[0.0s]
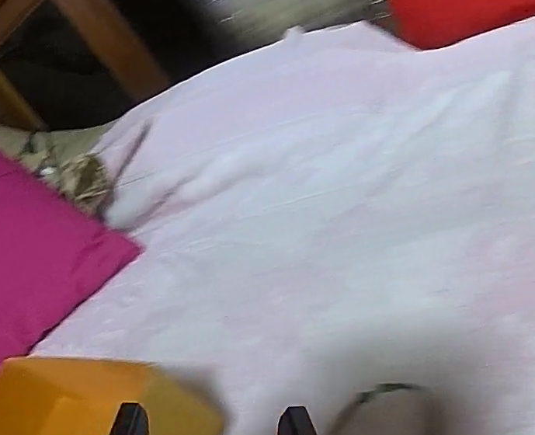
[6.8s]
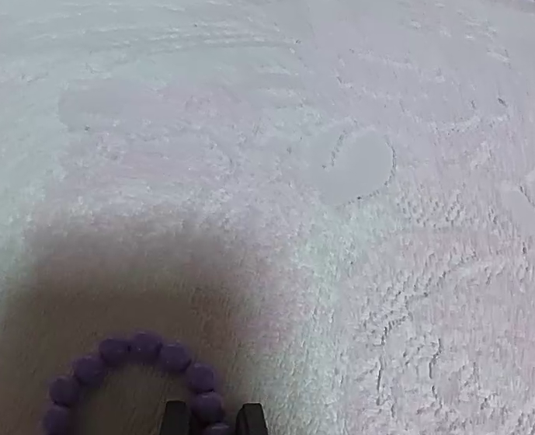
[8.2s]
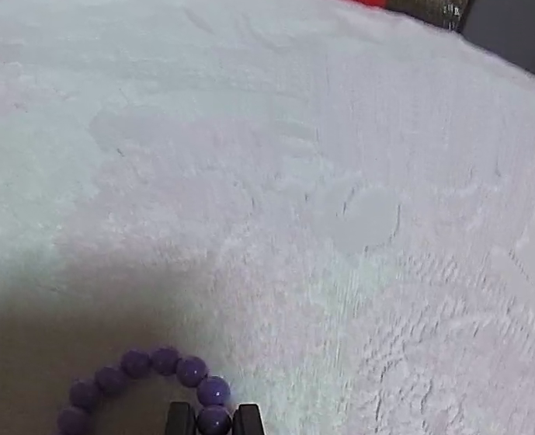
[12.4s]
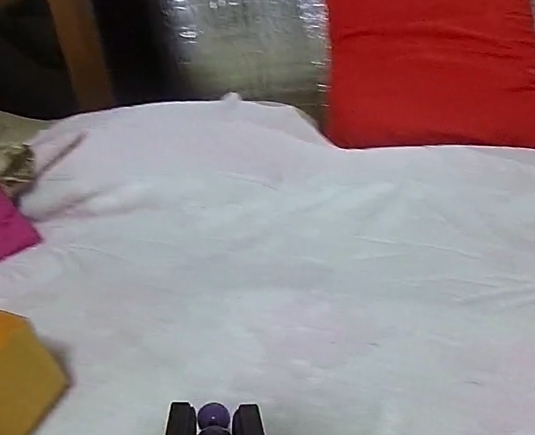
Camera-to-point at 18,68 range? About 96.6 cm
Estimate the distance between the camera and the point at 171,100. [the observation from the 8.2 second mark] About 26.5 cm
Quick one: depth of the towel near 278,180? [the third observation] About 22.7 cm
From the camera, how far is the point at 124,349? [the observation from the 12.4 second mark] About 34.6 cm
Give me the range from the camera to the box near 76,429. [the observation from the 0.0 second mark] About 31.9 cm
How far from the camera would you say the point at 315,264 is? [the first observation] About 34.1 cm
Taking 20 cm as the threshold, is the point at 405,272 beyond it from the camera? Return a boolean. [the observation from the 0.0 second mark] True
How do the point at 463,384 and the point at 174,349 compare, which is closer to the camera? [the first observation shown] The point at 463,384
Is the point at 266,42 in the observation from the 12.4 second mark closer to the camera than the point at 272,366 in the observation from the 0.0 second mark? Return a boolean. False
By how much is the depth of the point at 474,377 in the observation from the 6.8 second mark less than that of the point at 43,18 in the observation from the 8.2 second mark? 22.2 cm
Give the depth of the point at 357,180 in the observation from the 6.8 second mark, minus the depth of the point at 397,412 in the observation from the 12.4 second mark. -5.8 cm
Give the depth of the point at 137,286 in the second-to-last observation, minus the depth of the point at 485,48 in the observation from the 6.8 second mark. -15.3 cm
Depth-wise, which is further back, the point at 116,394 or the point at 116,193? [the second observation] The point at 116,193
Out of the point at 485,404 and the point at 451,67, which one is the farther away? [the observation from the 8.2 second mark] The point at 451,67
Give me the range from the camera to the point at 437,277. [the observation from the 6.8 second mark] About 16.7 cm
